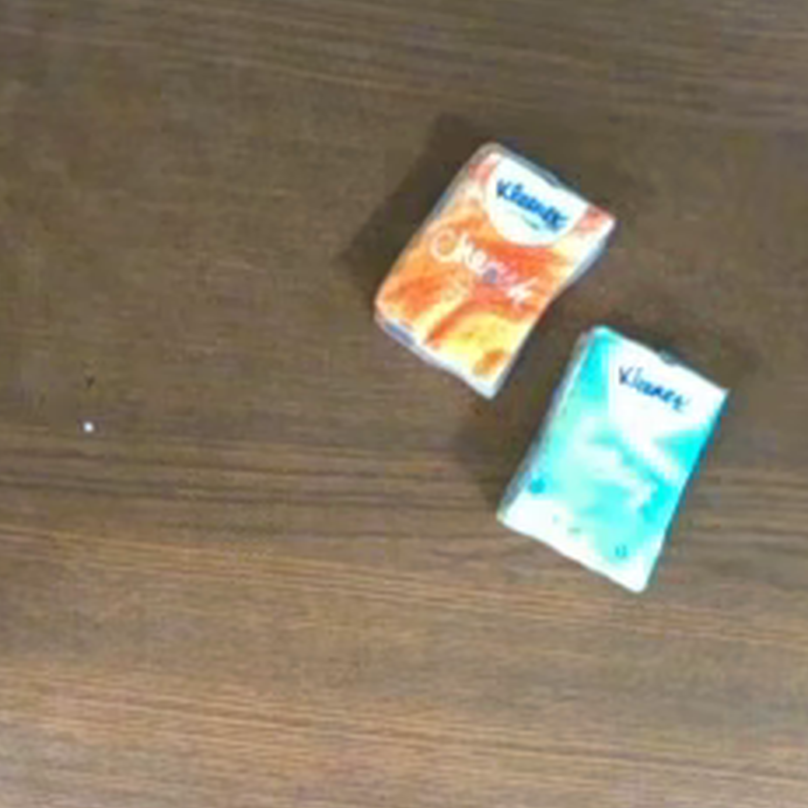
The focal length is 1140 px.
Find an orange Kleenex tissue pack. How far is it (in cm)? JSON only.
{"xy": [505, 246], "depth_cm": 39.8}
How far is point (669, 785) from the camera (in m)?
0.388
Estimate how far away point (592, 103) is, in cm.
43.7
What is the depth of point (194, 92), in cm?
43.4
